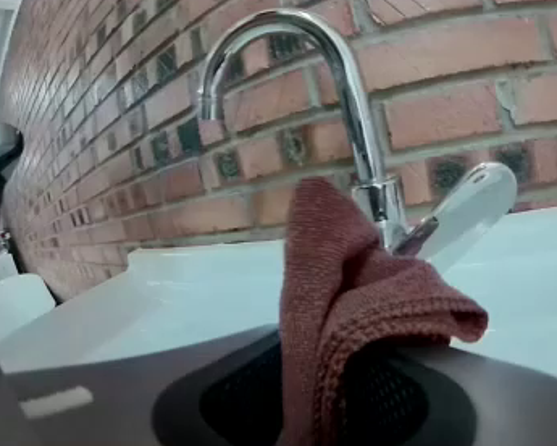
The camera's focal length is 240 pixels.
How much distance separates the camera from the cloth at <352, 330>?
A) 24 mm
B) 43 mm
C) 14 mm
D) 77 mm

D

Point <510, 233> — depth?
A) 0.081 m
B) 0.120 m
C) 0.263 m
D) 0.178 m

D

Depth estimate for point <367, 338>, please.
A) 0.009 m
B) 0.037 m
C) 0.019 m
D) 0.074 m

D

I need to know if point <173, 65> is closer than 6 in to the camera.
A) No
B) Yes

A

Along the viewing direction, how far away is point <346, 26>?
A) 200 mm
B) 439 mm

A

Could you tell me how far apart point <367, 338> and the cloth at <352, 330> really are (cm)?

0.6 cm

